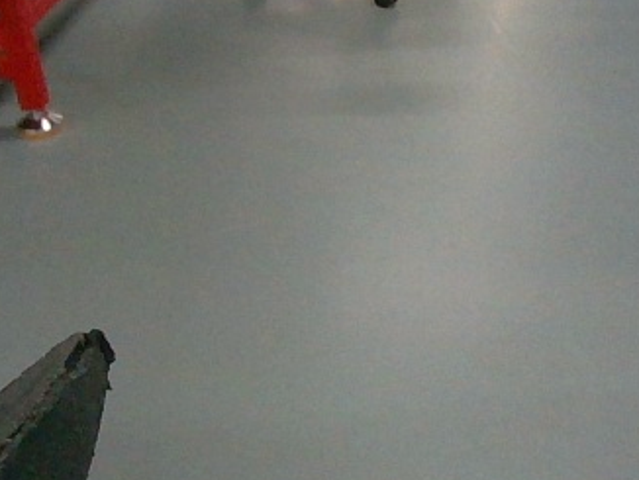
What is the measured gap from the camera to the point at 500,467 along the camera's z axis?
816 mm

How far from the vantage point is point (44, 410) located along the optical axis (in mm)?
88

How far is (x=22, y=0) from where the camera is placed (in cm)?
129.0

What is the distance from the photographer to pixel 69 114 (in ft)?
4.849

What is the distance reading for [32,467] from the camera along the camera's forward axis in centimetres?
8.7

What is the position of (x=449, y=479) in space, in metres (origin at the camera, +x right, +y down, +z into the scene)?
(0.131, 0.240, 0.807)

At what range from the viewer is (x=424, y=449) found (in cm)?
83.5

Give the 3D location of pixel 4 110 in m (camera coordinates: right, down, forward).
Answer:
(-0.597, -0.248, 1.498)

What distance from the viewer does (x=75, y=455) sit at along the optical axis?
0.317 feet

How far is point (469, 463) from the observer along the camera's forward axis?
0.820 meters

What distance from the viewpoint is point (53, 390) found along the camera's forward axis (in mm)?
91
